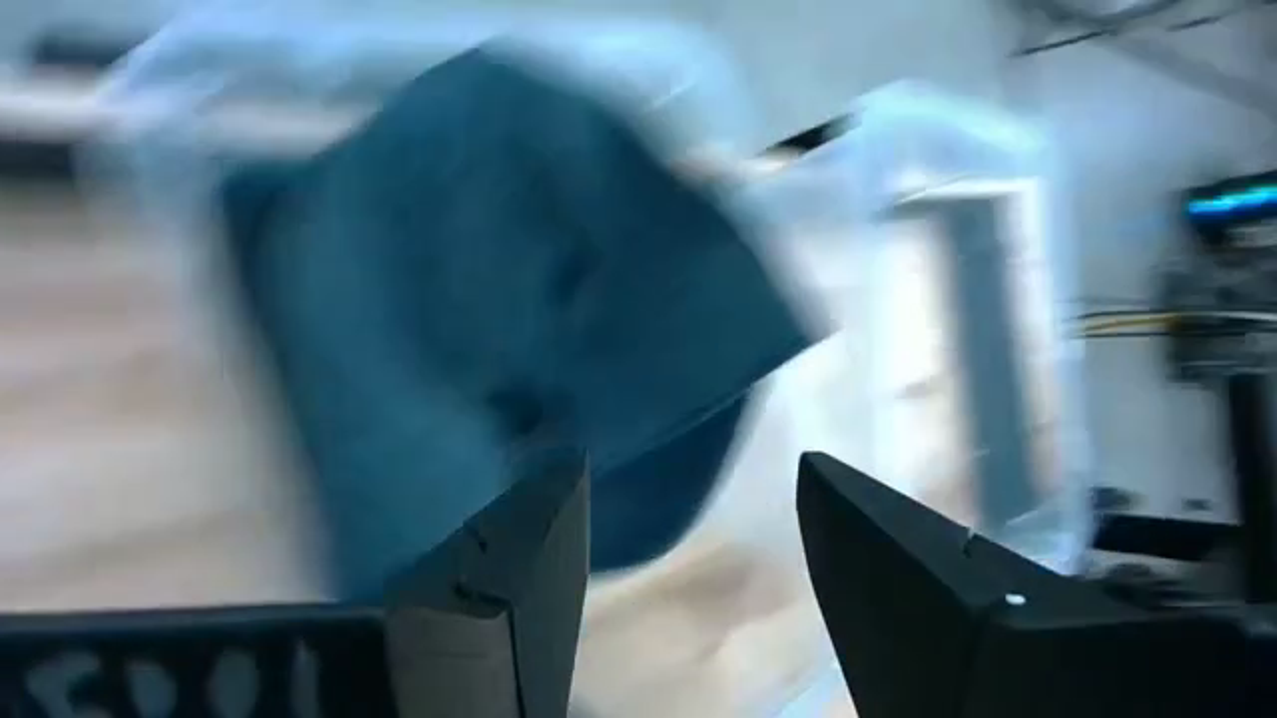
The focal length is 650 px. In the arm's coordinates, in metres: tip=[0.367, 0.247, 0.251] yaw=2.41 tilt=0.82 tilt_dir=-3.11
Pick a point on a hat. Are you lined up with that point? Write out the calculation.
Hat: pixel (499, 300)
Going straight down, the gripper lands at: (398, 480)
Gap right in the image: about 0.023 m
Gap up in the image: about 0.066 m
Image right, in the arm's axes = (cos(yaw), sin(yaw)) = (cos(2.41), sin(2.41)) = (-0.744, 0.668)
Image up, in the arm's axes = (-sin(yaw), cos(yaw)) = (-0.668, -0.744)
Move = gap right * image right + gap up * image up = 0.023 * (-0.744, 0.668) + 0.066 * (-0.668, -0.744) = (-0.061, -0.034) m
New position = tip + move = (0.367, 0.247) + (-0.061, -0.034) = (0.306, 0.213) m
Length of the move = sqrt((-0.061)^2 + (-0.034)^2) = 0.070 m
Lined up (within 0.02 m)? 0.070 >= 0.02, so no
